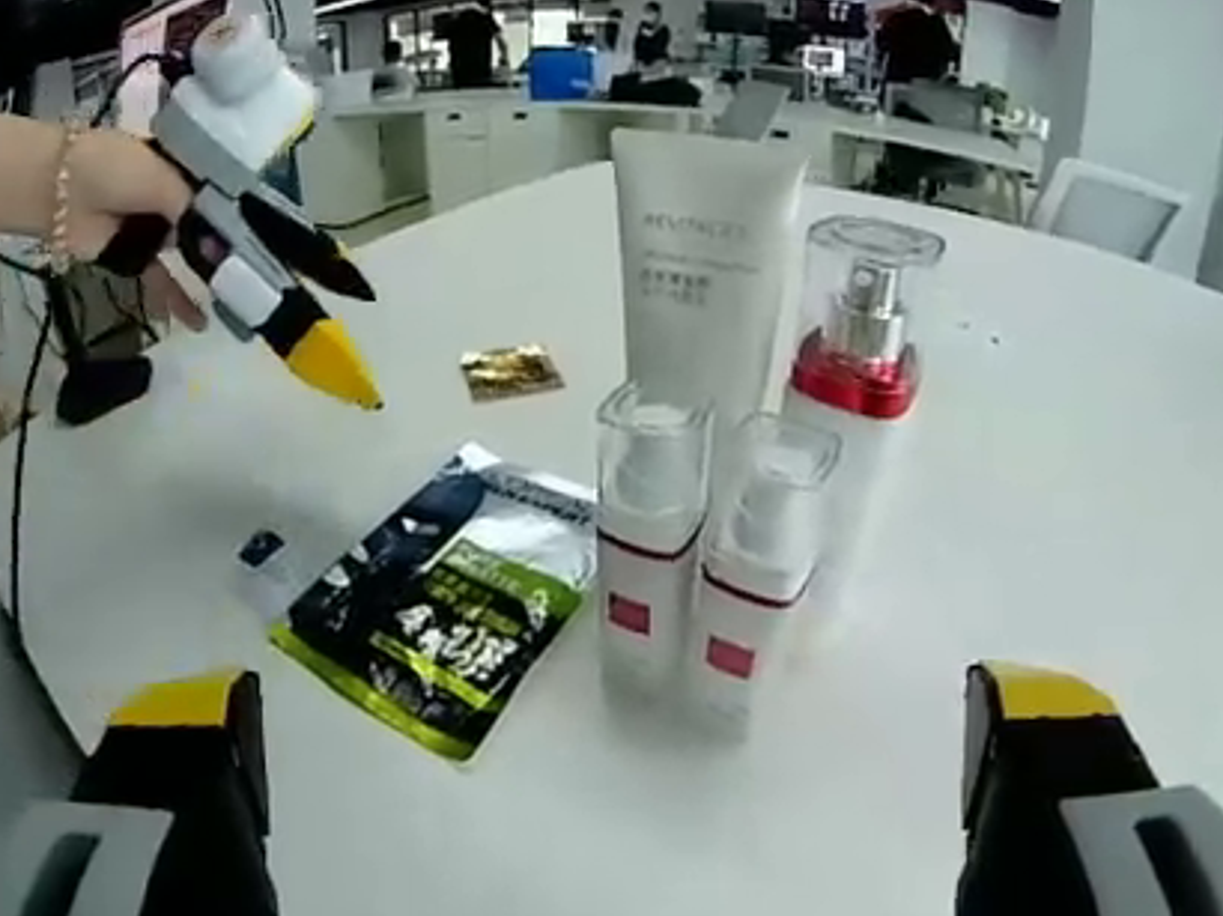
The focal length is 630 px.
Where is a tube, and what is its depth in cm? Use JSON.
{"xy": [705, 204], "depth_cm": 18.1}
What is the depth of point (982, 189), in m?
2.880
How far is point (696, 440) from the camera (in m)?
0.170
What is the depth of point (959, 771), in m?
0.179
